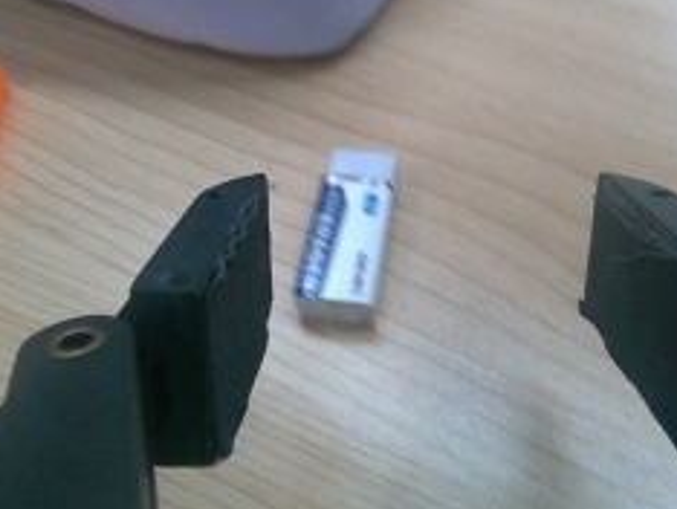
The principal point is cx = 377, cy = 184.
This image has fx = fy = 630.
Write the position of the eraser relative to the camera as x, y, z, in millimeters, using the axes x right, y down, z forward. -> -7, 11, 145
